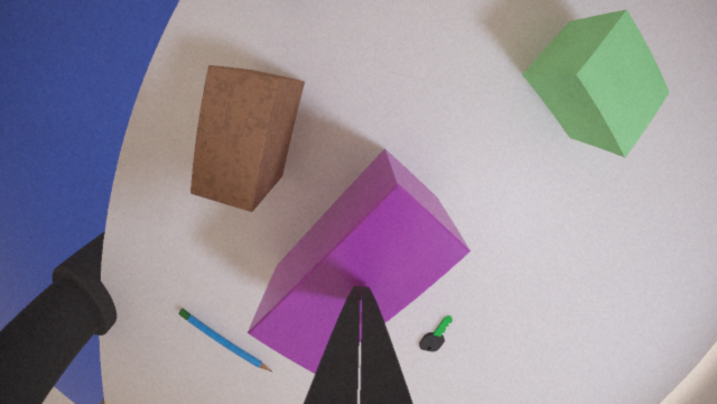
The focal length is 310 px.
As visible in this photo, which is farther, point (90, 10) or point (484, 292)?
point (90, 10)

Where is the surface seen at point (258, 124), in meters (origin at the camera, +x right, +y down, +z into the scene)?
(-0.041, -0.032, 0.122)

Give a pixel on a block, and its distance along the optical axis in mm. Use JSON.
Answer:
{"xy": [361, 255], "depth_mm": 130}

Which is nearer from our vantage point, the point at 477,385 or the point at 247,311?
the point at 247,311

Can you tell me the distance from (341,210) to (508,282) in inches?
5.87

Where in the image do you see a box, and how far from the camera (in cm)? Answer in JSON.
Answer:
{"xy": [243, 135], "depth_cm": 12.4}

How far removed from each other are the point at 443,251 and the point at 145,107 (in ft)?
0.687

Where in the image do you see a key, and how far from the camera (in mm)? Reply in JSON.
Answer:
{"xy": [435, 337], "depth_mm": 235}

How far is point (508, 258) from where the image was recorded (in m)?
0.212

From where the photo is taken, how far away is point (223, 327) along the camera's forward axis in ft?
0.791

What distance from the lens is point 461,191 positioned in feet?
0.638

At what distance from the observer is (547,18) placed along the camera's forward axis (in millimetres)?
152

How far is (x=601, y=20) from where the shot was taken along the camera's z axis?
0.378 feet

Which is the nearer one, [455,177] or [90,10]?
[455,177]

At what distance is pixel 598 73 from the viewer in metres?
0.111

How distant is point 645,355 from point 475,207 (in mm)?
408

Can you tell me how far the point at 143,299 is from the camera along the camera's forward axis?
235 millimetres

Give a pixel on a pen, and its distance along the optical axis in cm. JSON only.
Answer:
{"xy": [222, 340], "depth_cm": 24.0}

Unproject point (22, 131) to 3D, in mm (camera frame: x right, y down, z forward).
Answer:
(-1956, -408, 1025)

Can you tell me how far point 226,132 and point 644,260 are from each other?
36.6cm

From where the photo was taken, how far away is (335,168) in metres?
0.191
